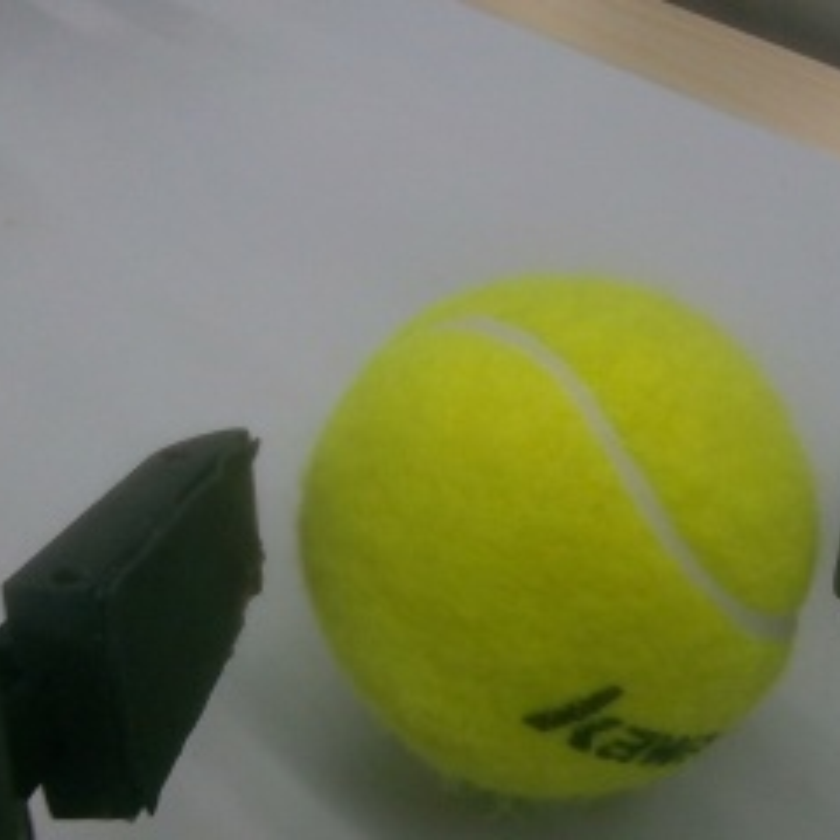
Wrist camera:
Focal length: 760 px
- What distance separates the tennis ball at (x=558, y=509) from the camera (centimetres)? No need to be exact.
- 7cm.
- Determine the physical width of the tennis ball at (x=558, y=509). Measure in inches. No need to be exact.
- 2in or so.
